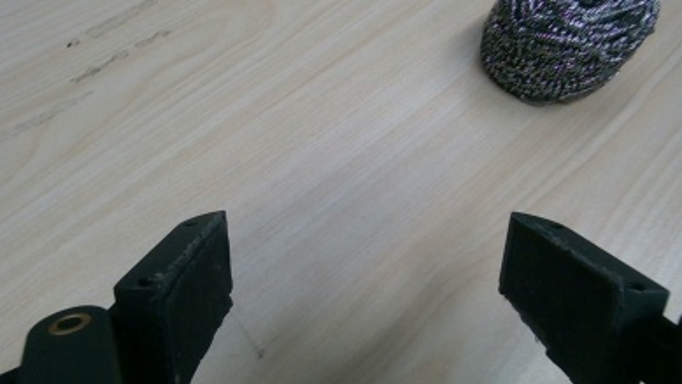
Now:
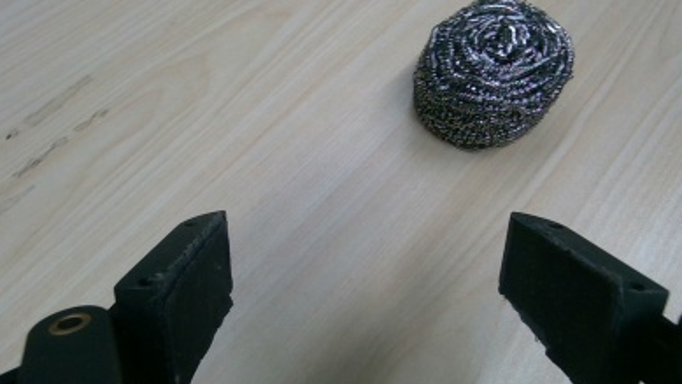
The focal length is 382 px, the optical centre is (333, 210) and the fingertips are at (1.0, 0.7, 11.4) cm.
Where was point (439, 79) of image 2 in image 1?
[517, 21]
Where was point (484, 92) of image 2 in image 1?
[566, 33]
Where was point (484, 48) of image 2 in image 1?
out of view
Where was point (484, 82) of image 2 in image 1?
[568, 22]
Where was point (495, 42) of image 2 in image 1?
out of view
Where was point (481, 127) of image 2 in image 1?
[554, 73]
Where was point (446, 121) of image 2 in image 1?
[517, 68]
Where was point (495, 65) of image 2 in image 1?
[580, 7]
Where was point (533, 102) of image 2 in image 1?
[615, 48]
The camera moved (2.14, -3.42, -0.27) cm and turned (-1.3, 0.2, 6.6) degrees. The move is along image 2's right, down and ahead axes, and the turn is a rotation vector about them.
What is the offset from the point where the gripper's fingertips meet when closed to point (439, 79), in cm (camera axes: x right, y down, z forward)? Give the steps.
Same point in image 1: (517, 21)
Lens distortion: small
Corrected for the turn = (517, 21) rotated by (1.3, -0.2, -6.6) degrees = (494, -10)
Parallax in y = -10 - 79 = -89 px
Pixels from centre = -10 - 210 = -220 px
Depth = (focal length * move down - pixels from centre * move ahead) / parallax = (382 * (-3.42) - (-220) * (-0.27)) / (-89) = (-1306.44 - 59.4) / (-89) = -1365.84 / (-89) = 15.3 cm
Right of the camera = (x - centre x) * depth / focal length = (439 - 333) * 15.3 / 382 = 4.2 cm
Down from the camera = (y - centre y) * depth / focal length = (79 - 210) * 15.3 / 382 = -5.2 cm
From the fingertips = (right, down, depth) - fingertips = (4.2, -5.2, 15.3) - (1.0, 0.7, 11.4) = (3.2, -5.9, 3.9) cm
Would closing now pinch that exact spot? no
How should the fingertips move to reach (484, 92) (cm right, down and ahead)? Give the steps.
Same point in image 1: (566, 33)
Lens distortion: small
Corrected for the turn = (566, 33) rotated by (1.3, -0.2, -6.6) degrees = (544, -3)
Parallax in y = -3 - 92 = -95 px
Pixels from centre = -3 - 210 = -213 px
Depth = (focal length * move down - pixels from centre * move ahead) / parallax = (382 * (-3.42) - (-213) * (-0.27)) / (-95) = (-1306.44 - 57.51) / (-95) = -1363.95 / (-95) = 14.4 cm
Right of the camera = (x - centre x) * depth / focal length = (484 - 333) * 14.4 / 382 = 5.7 cm
Down from the camera = (y - centre y) * depth / focal length = (92 - 210) * 14.4 / 382 = -4.4 cm
From the fingertips = (right, down, depth) - fingertips = (5.7, -4.4, 14.4) - (1.0, 0.7, 11.4) = (4.7, -5.1, 3.0) cm
Would closing now pinch that exact spot? no
